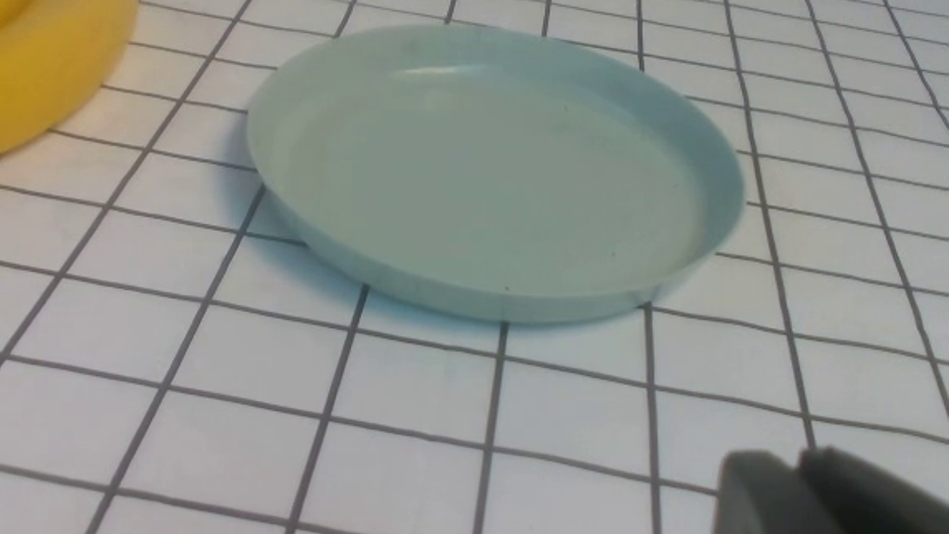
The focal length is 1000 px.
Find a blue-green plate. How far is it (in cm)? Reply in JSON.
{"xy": [494, 165], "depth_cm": 41.1}
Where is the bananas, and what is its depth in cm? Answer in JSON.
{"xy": [5, 65], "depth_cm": 36.9}
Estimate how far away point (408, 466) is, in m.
0.295
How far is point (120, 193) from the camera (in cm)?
38.0
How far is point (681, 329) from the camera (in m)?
0.353
